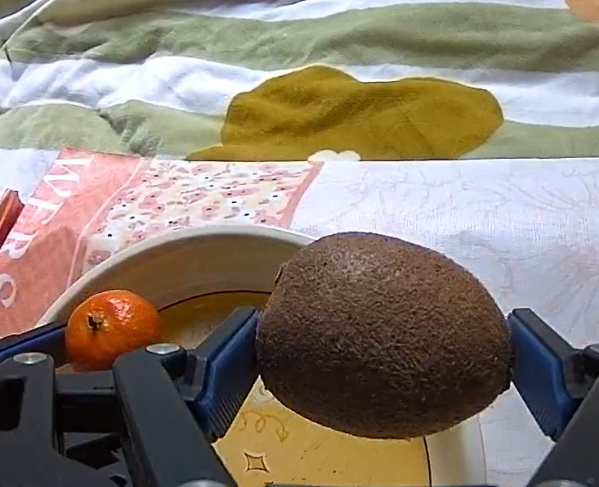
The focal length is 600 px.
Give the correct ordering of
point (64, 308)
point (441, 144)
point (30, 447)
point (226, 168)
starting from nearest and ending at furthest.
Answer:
1. point (30, 447)
2. point (64, 308)
3. point (226, 168)
4. point (441, 144)

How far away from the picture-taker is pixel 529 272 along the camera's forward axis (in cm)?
23.8

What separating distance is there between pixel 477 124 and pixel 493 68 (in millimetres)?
69

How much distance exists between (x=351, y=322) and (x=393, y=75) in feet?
1.50

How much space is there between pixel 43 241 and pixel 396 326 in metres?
0.26

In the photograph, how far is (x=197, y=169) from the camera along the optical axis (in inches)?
13.88

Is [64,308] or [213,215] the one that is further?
[213,215]

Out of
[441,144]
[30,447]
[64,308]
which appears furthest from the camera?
[441,144]

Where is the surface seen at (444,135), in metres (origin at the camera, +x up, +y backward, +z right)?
(0.087, -0.480, 0.118)

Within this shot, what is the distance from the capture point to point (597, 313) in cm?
22.1

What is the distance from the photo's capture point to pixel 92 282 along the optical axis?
0.834ft

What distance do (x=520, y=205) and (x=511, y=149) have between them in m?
0.21

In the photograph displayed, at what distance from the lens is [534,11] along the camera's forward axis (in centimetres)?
50.3

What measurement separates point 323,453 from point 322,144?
34.7 cm

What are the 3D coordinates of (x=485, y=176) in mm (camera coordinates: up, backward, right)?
(32, -282, 89)

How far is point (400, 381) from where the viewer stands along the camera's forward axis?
0.379 feet

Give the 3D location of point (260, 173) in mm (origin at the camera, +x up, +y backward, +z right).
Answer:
(39, -338, -22)

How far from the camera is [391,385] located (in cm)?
11.6

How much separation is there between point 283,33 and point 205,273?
0.43 m

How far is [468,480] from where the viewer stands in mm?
179

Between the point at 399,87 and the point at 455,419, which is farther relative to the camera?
the point at 399,87

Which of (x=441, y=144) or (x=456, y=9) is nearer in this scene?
(x=441, y=144)

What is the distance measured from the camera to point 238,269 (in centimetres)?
25.2
